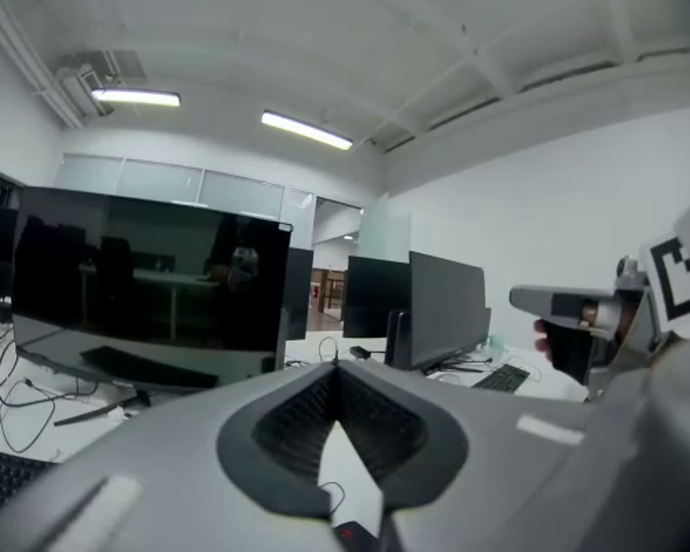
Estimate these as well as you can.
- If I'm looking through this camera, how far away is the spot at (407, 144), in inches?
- Approximately 119.6 in
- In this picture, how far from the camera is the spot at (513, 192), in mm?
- Approximately 1703 mm
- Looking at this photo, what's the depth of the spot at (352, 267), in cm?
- Approximately 87.8 cm
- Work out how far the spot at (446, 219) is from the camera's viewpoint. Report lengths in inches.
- Approximately 94.5 in
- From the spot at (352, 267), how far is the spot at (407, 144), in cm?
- Approximately 321.4 cm
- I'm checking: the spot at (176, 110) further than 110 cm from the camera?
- Yes
